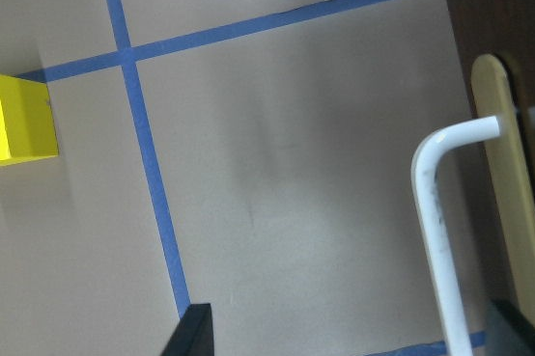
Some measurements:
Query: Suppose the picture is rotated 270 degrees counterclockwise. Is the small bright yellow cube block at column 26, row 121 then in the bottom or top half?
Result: top
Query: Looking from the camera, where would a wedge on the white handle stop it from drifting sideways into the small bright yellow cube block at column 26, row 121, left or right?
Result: left
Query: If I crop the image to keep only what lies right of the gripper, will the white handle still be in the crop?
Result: yes
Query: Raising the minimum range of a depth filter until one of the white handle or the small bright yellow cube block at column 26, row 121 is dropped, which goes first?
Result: the white handle
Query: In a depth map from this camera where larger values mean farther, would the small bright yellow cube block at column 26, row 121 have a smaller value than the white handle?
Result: no
